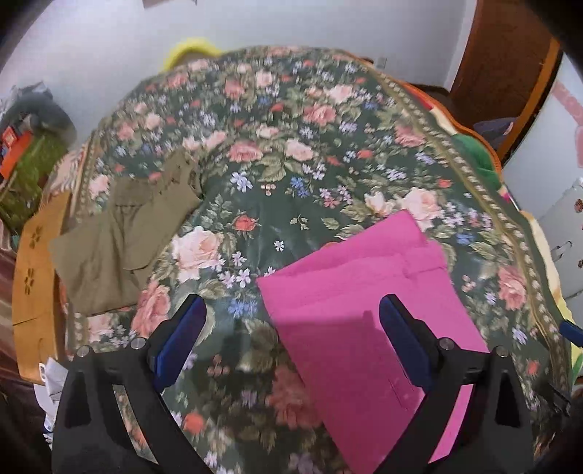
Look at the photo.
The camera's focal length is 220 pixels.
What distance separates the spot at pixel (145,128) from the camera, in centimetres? 36.8 centimetres
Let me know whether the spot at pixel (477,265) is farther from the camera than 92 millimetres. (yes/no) yes
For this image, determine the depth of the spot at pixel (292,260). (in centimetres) 20.8 centimetres
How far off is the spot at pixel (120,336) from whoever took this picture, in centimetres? 22.2 centimetres
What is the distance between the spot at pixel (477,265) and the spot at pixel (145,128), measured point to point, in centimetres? 61.7 centimetres
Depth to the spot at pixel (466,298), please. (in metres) 0.181 metres
